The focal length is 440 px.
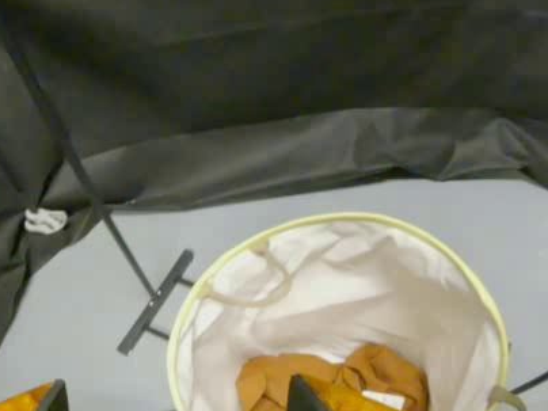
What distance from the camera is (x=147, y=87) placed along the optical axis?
2.707 feet

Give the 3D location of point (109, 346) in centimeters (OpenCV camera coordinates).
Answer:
(-32.9, 33.4, 81.7)

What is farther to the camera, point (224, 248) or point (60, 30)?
point (224, 248)

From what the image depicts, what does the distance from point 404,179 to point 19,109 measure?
2.941ft

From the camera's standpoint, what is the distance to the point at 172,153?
938 millimetres

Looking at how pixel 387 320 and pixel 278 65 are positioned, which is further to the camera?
pixel 278 65

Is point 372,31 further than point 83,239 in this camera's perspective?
No

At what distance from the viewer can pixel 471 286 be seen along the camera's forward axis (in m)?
0.413

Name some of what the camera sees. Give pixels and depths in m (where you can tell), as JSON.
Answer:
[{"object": "floor", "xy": [72, 323], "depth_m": 0.861}, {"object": "hamper", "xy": [493, 345], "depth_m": 0.371}, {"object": "thin black pole", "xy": [18, 57]}]

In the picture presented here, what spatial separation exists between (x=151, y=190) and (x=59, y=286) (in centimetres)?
34.4

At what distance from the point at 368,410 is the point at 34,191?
1.005 m

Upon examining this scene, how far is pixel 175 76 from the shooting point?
814 mm

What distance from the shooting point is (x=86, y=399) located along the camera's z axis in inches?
29.06

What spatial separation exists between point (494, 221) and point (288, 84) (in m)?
0.577

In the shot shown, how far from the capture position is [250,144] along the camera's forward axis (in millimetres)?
932

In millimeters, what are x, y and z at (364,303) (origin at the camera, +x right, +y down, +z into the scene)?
(126, 149, 578)

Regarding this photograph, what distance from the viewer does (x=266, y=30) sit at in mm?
755

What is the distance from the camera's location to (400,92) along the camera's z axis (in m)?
0.872
